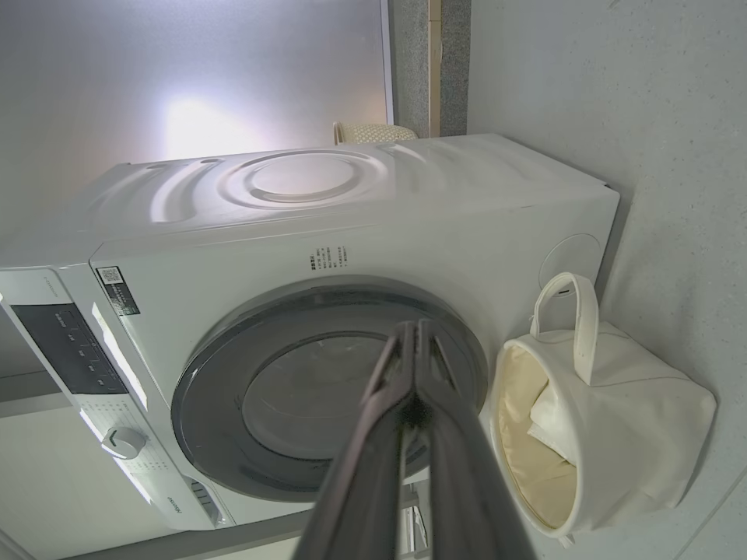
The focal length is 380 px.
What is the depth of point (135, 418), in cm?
54.7
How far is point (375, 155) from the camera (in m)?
0.761
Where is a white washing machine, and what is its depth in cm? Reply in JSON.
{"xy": [206, 292], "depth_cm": 47.7}
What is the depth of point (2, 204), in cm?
111.1
